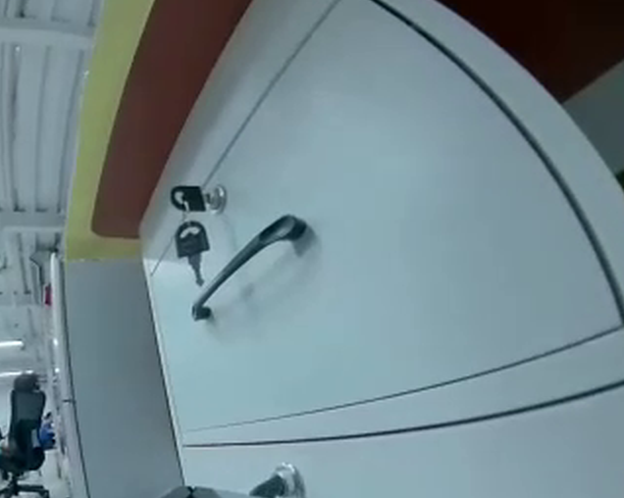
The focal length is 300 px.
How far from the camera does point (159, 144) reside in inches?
10.31

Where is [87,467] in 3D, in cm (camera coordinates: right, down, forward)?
(-92.4, 92.6, 78.7)

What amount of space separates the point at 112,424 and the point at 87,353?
388 millimetres

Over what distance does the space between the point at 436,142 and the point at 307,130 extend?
0.067 m

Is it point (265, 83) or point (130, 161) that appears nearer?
point (265, 83)

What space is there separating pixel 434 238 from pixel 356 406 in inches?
2.85

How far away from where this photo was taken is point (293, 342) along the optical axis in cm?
14.9

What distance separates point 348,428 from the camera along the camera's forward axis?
0.390ft

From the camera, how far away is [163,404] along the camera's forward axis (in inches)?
48.85

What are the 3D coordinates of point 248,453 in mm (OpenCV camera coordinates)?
(-32, 127, 156)

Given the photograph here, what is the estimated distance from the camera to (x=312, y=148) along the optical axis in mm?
156

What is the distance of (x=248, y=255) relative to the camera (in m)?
0.156

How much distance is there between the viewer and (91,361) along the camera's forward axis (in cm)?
108.3

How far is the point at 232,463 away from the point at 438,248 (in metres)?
0.181

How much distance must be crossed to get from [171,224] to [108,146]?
9.4cm

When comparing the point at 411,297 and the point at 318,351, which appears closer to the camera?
the point at 411,297

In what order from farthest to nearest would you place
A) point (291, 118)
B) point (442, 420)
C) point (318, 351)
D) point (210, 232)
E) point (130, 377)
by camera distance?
1. point (130, 377)
2. point (210, 232)
3. point (291, 118)
4. point (318, 351)
5. point (442, 420)

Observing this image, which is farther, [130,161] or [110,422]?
[110,422]

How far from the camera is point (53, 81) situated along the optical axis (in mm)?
1647

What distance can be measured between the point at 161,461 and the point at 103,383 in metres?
0.512

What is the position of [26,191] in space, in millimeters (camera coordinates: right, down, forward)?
(-2606, -801, 2095)

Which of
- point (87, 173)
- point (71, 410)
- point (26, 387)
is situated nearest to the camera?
point (87, 173)

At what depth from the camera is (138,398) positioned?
1156 mm
